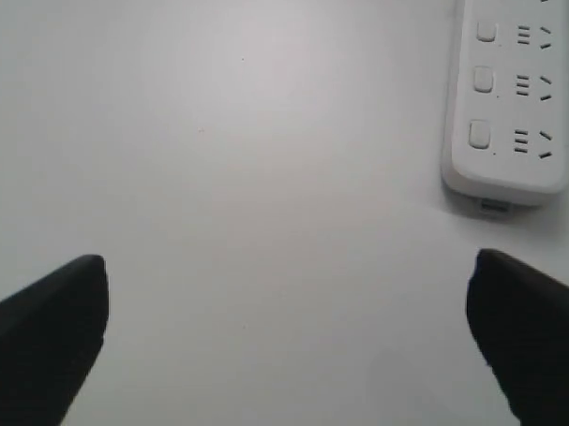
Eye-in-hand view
<question>Would a 320 millimetres advance of the TCP along its approach vector fall short of the power strip at (506, 149)? Reply YES or NO.</question>
<answer>NO</answer>
<question>Left or right of the claw is the power strip at (506, 149)?</question>
<answer>right</answer>
